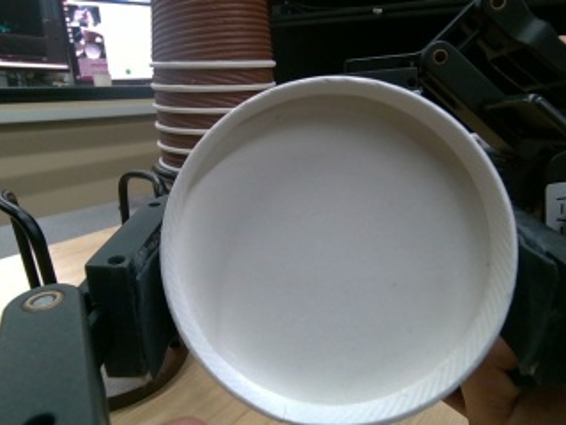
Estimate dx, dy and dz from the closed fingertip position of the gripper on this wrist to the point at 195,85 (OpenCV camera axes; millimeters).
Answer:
(-66, -83, 133)

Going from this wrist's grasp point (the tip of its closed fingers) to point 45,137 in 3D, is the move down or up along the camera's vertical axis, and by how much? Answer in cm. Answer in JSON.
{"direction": "up", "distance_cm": 26.8}

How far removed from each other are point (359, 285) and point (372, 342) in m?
0.012

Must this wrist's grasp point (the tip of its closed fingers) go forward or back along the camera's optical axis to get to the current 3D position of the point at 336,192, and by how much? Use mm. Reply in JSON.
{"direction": "back", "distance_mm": 28}

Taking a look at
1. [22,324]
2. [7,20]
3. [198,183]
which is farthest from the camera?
[7,20]

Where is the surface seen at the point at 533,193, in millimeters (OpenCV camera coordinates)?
(96, -7, 145)

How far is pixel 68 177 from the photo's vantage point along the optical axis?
1447 millimetres

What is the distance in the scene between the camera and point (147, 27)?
1.912 metres

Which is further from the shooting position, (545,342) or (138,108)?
(138,108)

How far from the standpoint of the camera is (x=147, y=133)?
1.642m

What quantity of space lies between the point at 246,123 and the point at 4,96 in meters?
1.240

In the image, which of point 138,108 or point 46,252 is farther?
point 138,108

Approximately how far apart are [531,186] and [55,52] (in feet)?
6.459

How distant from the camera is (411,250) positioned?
8.2 cm

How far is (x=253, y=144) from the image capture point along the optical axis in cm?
8.3

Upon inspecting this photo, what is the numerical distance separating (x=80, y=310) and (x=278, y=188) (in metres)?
0.044

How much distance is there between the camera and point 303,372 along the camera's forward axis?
7.9 centimetres

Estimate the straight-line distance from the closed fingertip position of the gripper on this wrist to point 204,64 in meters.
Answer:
0.169

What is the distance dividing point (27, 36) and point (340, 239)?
1.952 meters

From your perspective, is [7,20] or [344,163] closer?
[344,163]

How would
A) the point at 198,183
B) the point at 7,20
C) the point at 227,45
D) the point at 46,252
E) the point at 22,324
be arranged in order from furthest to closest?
the point at 7,20 > the point at 227,45 > the point at 46,252 > the point at 198,183 > the point at 22,324

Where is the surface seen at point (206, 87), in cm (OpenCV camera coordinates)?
(-4.9, -7.9, 24.4)

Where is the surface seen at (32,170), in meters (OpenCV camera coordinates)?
(-0.885, -0.147, 1.352)

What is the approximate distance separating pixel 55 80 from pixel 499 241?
1990 millimetres

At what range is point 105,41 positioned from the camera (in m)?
1.784

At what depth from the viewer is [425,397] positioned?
72 millimetres

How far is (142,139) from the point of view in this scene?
5.346 feet
